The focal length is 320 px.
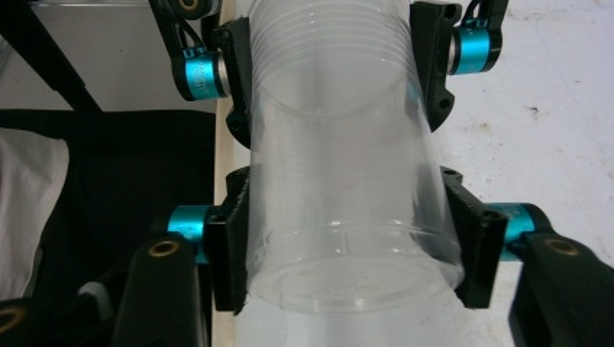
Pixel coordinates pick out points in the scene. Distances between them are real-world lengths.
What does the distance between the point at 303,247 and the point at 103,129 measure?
0.510 meters

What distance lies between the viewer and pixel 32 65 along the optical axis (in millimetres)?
452

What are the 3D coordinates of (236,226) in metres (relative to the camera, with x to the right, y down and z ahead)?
(-0.017, 0.013, 0.077)

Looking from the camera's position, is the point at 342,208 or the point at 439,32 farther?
the point at 439,32

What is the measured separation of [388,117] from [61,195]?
0.411 meters

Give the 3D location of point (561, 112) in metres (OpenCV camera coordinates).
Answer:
(0.219, -0.052, 0.268)

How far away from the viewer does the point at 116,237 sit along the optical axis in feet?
1.163

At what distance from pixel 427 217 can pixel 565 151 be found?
0.852ft

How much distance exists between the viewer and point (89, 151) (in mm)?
419

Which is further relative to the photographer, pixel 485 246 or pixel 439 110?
pixel 439 110

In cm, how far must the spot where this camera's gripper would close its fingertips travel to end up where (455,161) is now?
17.6

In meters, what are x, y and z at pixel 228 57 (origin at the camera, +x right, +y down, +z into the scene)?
(-0.024, -0.035, 0.095)

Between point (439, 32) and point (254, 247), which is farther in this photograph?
point (439, 32)

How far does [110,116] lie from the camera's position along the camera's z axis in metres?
0.486

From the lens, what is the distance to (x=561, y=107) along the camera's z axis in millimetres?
270

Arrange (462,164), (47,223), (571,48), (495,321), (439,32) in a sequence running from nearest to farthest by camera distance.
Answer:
(439,32)
(495,321)
(462,164)
(571,48)
(47,223)

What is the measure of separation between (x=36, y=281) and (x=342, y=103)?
1.273ft

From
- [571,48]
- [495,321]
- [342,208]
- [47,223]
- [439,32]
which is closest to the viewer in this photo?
[342,208]

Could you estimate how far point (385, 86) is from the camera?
0.077 m

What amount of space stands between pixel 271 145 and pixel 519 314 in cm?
6.7

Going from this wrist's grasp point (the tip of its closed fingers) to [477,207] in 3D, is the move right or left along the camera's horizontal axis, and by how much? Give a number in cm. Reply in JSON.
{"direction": "right", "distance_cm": 3.2}

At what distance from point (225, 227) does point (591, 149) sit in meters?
0.310

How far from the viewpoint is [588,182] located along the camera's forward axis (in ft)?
0.791

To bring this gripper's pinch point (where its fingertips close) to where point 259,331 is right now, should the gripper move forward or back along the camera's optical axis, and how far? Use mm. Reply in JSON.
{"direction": "forward", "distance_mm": 88}

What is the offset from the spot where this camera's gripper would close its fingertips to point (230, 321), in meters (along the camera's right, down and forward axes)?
(-0.058, 0.090, 0.090)

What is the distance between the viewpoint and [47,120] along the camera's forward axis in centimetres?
47.8

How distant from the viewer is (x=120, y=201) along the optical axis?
37.4 centimetres
